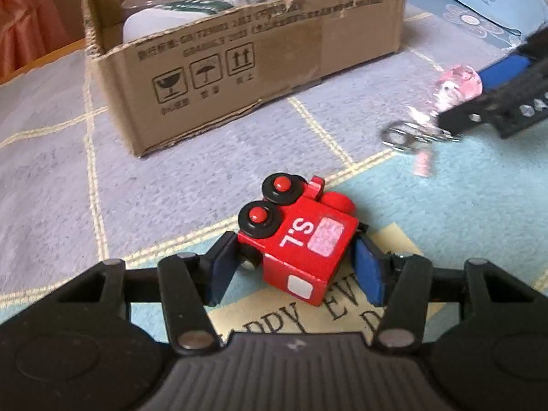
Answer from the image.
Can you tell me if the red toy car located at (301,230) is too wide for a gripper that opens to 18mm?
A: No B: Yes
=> B
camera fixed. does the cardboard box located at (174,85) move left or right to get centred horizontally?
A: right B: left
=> A
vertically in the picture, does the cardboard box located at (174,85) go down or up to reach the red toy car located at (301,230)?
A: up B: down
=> B
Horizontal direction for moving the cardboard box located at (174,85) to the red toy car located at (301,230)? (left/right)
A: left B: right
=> B
